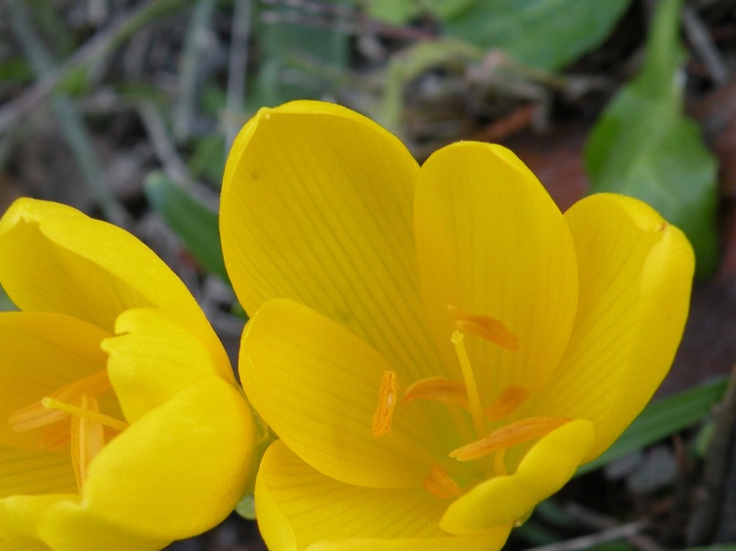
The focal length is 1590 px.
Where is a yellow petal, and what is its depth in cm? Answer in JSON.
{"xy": [326, 224], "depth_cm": 17.1}
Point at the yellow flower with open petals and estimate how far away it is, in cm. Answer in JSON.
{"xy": [429, 339], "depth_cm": 17.8}
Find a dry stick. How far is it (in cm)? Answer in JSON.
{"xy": [572, 544], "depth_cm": 19.2}
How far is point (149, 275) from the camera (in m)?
0.161
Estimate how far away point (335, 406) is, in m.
0.171
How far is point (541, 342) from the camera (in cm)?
16.8
